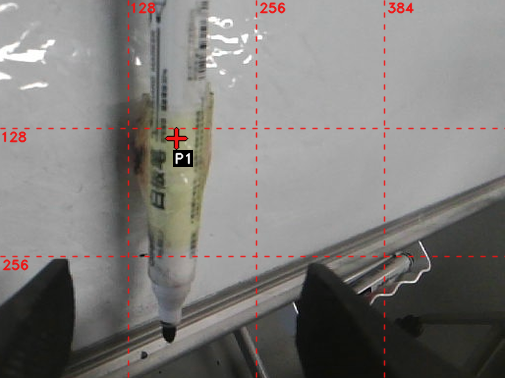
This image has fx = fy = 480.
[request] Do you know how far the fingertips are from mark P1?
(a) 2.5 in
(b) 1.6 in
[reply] (b) 1.6 in
